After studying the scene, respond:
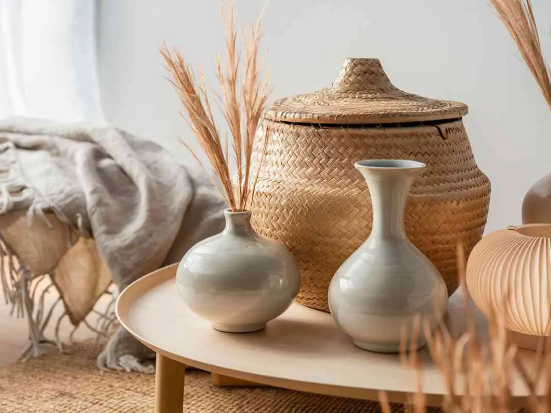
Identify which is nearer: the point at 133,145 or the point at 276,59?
the point at 133,145

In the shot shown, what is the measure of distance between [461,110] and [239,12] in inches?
59.0

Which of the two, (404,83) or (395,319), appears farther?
(404,83)

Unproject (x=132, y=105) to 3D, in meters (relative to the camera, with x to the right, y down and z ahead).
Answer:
(-0.54, -0.38, 3.03)

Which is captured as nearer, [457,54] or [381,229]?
[381,229]

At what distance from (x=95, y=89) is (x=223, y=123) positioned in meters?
0.64

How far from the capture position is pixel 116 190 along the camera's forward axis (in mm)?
1906

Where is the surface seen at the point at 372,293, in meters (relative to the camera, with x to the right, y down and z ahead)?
(0.12, 0.11, 1.00)

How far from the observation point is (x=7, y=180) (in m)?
1.87

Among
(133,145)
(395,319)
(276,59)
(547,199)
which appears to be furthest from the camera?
(276,59)

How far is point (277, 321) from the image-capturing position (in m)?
1.19

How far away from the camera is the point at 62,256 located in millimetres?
1814

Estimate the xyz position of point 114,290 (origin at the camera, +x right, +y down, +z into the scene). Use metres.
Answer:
(-0.47, 0.24, 2.35)

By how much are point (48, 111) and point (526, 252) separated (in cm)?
227

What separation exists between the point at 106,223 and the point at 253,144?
0.64 metres

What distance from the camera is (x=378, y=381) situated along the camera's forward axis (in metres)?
0.94

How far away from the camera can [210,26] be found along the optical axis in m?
2.74

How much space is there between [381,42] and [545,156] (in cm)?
56

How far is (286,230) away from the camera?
3.98ft

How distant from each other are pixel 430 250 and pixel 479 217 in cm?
11

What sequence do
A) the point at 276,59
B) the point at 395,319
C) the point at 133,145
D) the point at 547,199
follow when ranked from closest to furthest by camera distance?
the point at 395,319 < the point at 547,199 < the point at 133,145 < the point at 276,59

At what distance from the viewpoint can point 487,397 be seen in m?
0.45

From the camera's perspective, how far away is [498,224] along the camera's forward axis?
2.17m
